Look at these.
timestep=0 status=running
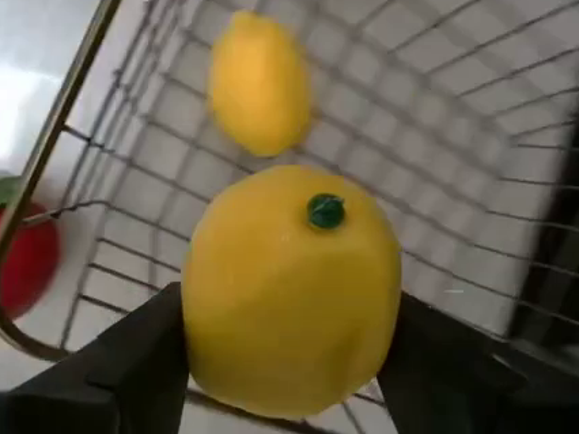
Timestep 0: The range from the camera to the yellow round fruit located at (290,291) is 76 mm.
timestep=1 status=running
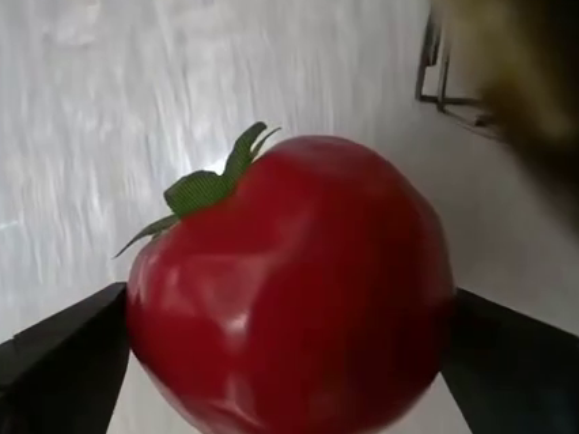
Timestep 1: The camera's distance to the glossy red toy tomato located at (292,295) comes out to 73 mm.
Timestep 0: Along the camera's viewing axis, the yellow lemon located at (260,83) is 198 mm out.
